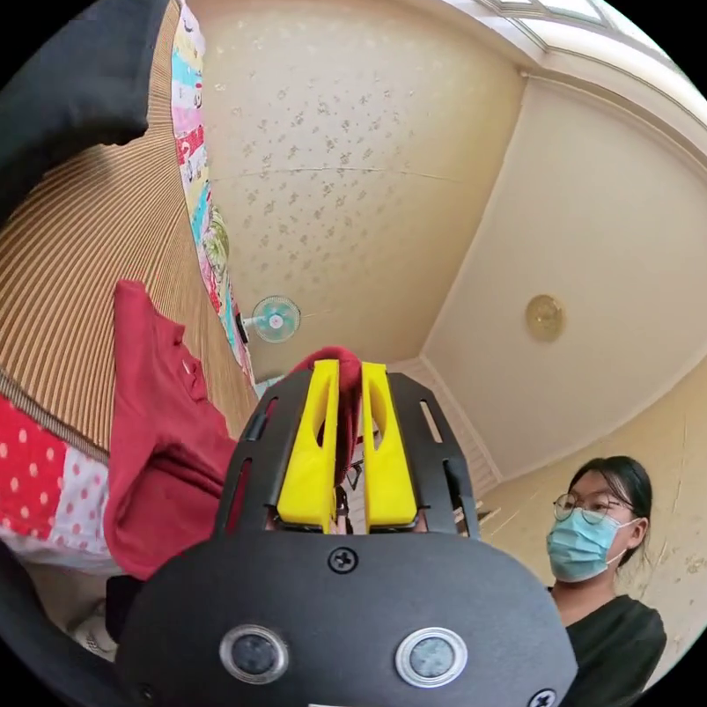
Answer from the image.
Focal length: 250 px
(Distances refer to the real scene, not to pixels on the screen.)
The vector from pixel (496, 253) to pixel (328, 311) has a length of 203.4 cm.
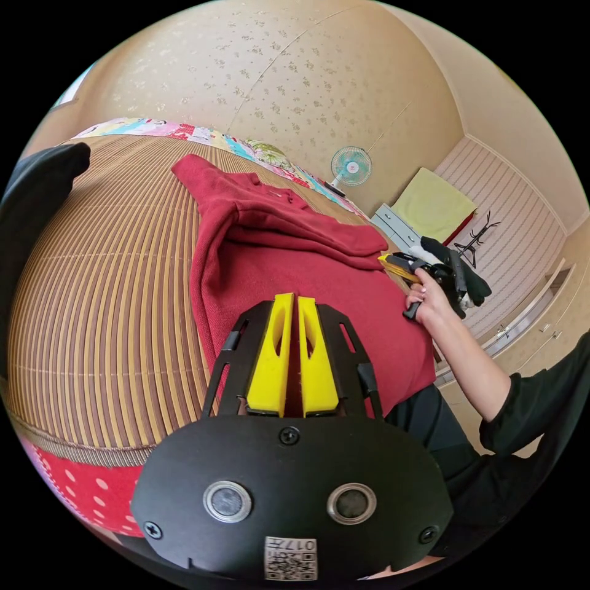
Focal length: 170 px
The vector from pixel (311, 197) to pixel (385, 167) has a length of 190.5 cm.
